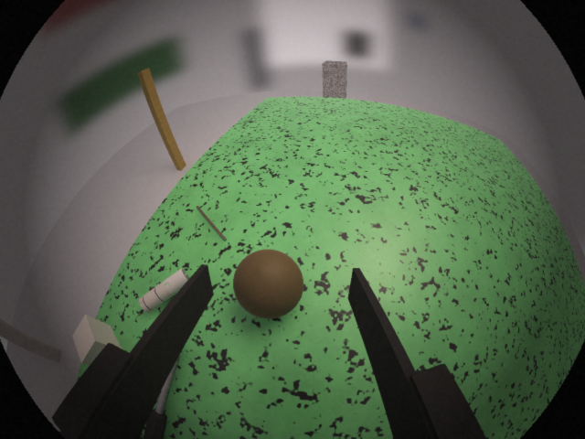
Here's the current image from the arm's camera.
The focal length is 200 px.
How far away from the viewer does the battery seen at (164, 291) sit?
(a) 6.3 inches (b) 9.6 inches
a
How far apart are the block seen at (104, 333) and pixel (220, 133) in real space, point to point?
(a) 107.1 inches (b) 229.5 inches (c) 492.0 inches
a
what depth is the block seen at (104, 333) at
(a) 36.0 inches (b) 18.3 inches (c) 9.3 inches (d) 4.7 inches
d
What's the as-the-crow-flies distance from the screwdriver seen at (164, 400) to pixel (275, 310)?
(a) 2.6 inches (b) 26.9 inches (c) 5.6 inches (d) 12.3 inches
c
